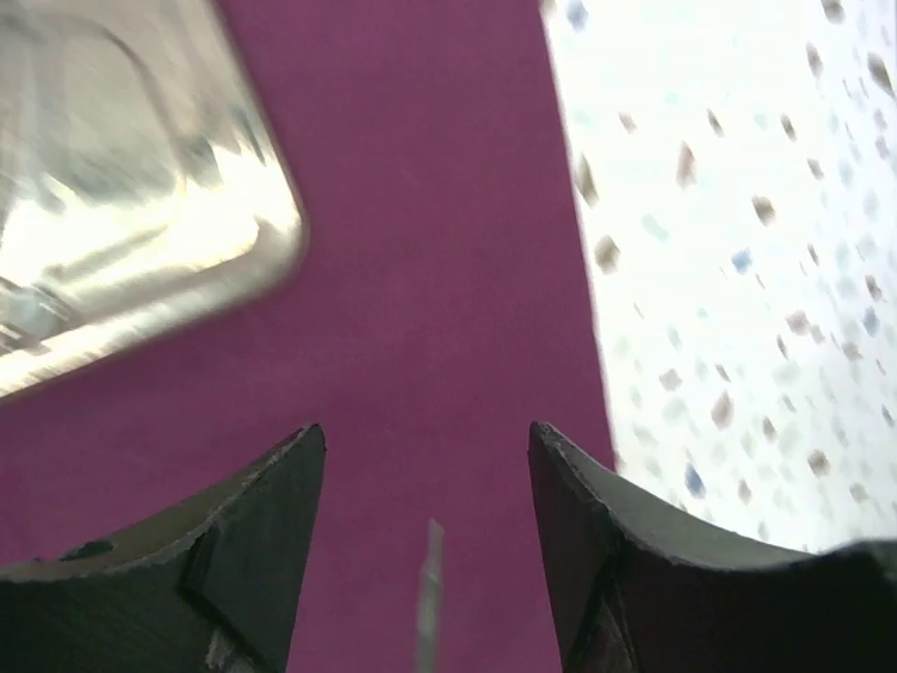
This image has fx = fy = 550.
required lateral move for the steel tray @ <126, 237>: left
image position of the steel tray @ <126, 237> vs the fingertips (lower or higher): higher
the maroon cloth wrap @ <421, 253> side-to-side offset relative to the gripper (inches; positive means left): 0.4
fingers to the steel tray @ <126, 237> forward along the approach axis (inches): 4.3
